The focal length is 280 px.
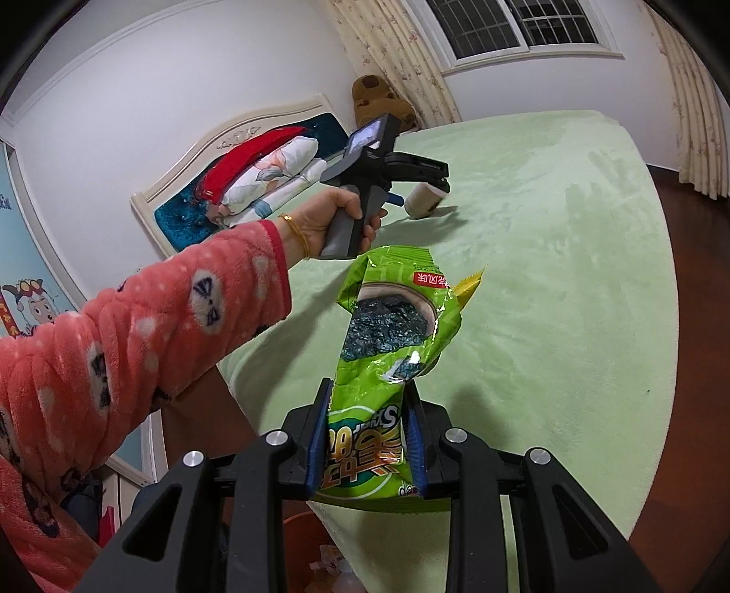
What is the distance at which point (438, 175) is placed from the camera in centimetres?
32.6

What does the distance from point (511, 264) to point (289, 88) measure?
2.44 metres

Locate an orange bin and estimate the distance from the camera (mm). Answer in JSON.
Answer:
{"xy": [301, 528], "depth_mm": 375}

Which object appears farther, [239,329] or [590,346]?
[239,329]

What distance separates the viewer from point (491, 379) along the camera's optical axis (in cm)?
17.0

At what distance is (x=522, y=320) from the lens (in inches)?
7.48

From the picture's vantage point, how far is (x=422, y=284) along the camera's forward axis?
115 mm

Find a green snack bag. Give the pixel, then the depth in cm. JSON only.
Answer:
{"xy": [393, 347], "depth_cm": 10.4}

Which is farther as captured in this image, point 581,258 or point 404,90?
point 404,90

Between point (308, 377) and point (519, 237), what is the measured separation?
260 millimetres

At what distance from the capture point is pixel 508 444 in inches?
5.37

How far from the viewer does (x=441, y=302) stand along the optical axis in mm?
109

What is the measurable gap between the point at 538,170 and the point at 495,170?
101mm

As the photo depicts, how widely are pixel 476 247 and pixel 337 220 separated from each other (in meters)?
0.16

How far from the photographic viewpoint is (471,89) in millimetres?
1582

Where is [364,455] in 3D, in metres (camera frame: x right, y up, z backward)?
(-0.001, -0.048, -0.089)

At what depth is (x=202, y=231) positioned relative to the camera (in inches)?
59.52

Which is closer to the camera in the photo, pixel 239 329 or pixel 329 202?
pixel 239 329

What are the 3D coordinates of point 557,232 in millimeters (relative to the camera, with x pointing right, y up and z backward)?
(206, 92, -243)
